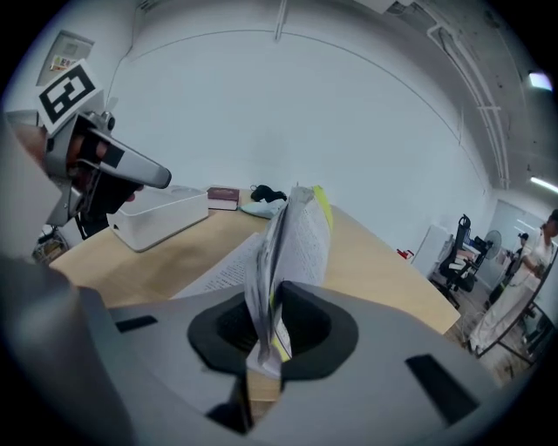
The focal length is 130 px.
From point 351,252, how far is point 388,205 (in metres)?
1.120

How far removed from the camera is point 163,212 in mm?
239

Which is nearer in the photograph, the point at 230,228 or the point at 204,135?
the point at 230,228

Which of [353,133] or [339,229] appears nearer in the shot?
[339,229]

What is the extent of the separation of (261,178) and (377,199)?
3.493ft

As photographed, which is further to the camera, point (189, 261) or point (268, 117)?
point (268, 117)

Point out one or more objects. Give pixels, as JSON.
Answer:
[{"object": "pages", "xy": [294, 233]}]

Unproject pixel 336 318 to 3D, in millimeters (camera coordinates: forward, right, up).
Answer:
(56, 30, -52)

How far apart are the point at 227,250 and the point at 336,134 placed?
106.4cm

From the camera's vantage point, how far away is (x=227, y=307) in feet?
0.212

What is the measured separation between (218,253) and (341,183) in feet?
3.378

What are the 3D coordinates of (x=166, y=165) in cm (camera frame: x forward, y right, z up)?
(85.4, -93.9, 44.4)

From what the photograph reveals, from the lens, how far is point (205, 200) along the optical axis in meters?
0.383

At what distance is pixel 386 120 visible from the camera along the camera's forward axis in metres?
0.784

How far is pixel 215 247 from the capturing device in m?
0.282

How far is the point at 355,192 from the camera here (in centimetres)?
101.8

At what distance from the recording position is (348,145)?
0.880 meters

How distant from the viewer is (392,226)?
1162mm
